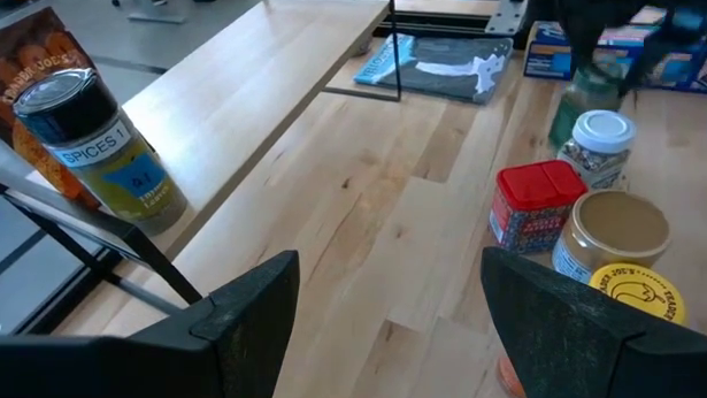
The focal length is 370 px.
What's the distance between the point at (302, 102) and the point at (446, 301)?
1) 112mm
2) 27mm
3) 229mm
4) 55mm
3)
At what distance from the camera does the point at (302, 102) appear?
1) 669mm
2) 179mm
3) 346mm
3)
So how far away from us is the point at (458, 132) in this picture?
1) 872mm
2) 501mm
2)
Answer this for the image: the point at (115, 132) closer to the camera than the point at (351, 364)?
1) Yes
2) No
1)
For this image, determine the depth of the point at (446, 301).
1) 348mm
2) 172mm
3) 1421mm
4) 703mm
1)
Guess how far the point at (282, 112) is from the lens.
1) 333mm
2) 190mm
1)
